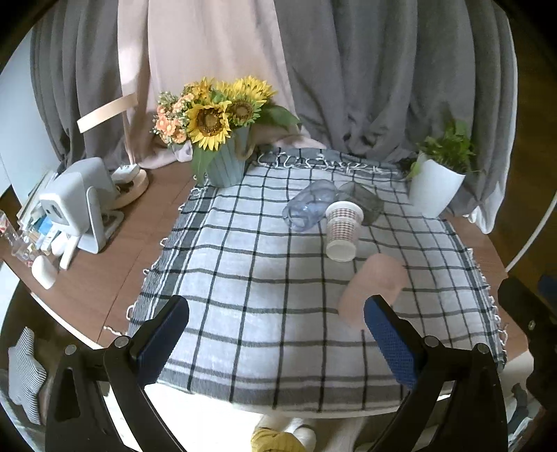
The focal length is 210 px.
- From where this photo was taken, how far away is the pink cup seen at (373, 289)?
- 8.7 in
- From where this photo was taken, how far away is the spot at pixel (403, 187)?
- 21.5 in
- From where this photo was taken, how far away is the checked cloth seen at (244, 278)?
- 13.4 in
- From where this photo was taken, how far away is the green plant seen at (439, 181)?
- 15.0 in
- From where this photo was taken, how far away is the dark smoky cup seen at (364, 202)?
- 16.2 in
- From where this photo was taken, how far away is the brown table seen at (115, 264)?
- 13.8 in
